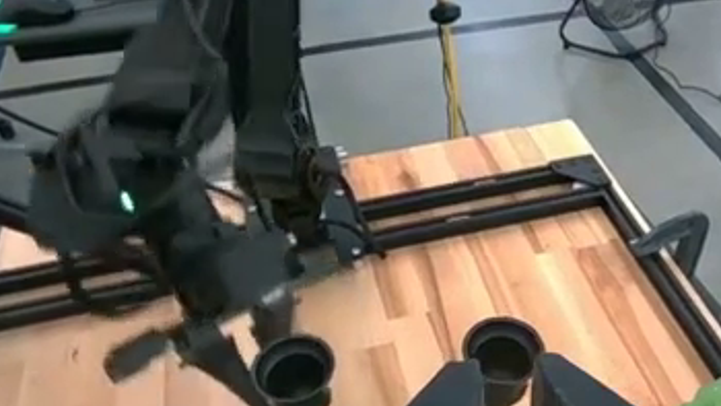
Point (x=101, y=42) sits 1147 mm from the camera.
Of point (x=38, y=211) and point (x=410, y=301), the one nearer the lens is point (x=38, y=211).
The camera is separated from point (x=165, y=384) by 677 mm.
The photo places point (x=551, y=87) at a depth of 2543 mm.
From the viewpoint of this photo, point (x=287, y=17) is 619 mm away.
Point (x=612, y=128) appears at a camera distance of 2314 mm.
